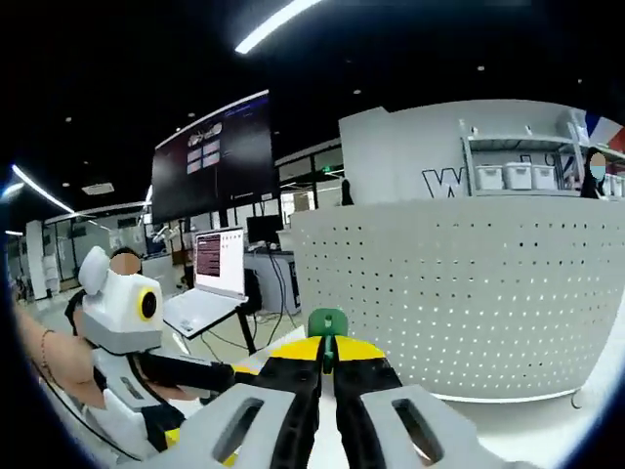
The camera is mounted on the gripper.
Does the surface at 285,154 or the surface at 453,184 sit farther from the camera?
The surface at 285,154

what is distance of the surface at 311,174 to the camera
Report lengths in centimeters.
About 406 centimeters

Report the point-to-point distance between the surface at 377,183 and the surface at 453,184. Report lengths in centimeters.
About 103 centimeters

camera to the surface at 377,173 longer than camera to the surface at 353,250?
Yep

Next: the surface at 377,183 or the surface at 313,63, which is closer to the camera?
The surface at 313,63

how far the surface at 313,63 from the surface at 285,154
Report lengths in centimeters.
About 258 centimeters

